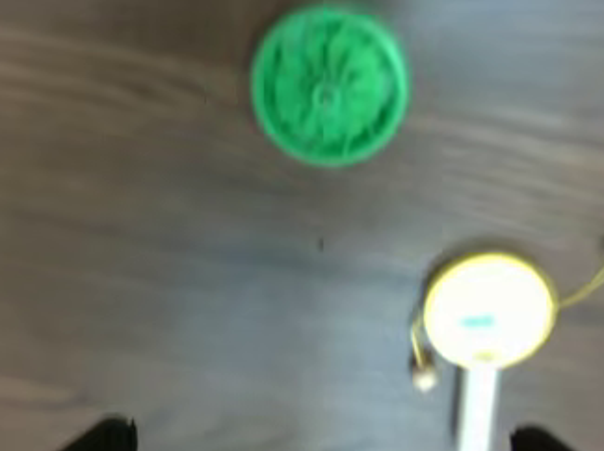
Put a dot at the midpoint of the white handle seen at [478, 386] and the green round toy seen at [329, 62]: is the green round toy seen at [329, 62] to the dot's right or left?
=> left
If this picture were rotated 90 degrees clockwise, which of the white handle seen at [478, 386] or the green round toy seen at [329, 62] would be further left?
=> the white handle
If the white handle seen at [478, 386] stays put and the green round toy seen at [329, 62] is nudged so they separate, which way is the green round toy seen at [329, 62] nudged, right or left, as the camera sees it?
=> left
